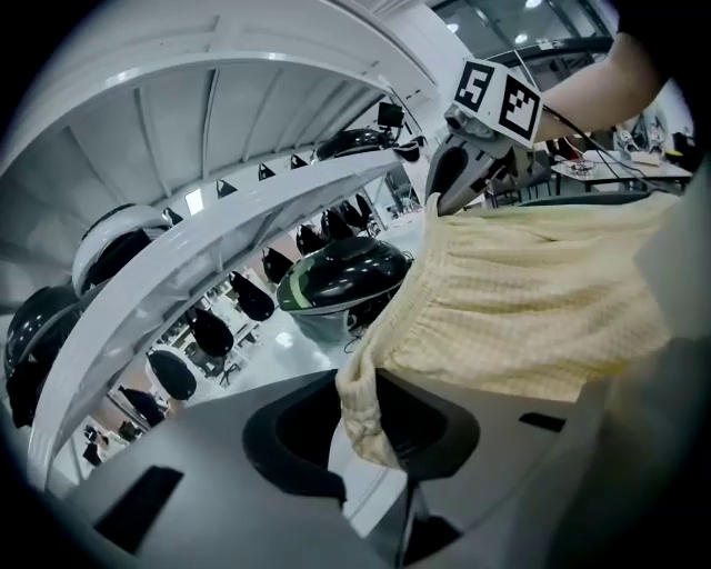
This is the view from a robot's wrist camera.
Prompt: Tell me the distance between the spot at pixel (321, 131) and the spot at pixel (301, 326). Answer in centimeters. A rough figure will do. Don't use digits.
Response: One hundred twenty-two centimetres.

Prompt: How do the spot at pixel (229, 361) and the spot at pixel (301, 326) compare, which is closer to the camera?
Response: The spot at pixel (301, 326).

Prompt: What's the range from the camera to the spot at pixel (223, 156), in centimeters? A rough figure will do. Don't use digits.
Response: Fifty-four centimetres.

Prompt: I'd like the distance from the camera to the spot at pixel (261, 380). Answer in centimeters. A rough figure will do. Don't use digits.
Response: Fifty-six centimetres.

Prompt: Is the spot at pixel (361, 142) or is the spot at pixel (302, 320) the farther one from the camera?
Response: The spot at pixel (361, 142).

Prompt: Can you tell how far the spot at pixel (321, 131) is from the camera, in centimeters? A rough figure will do. Don't use digits.
Response: Eighty-eight centimetres.

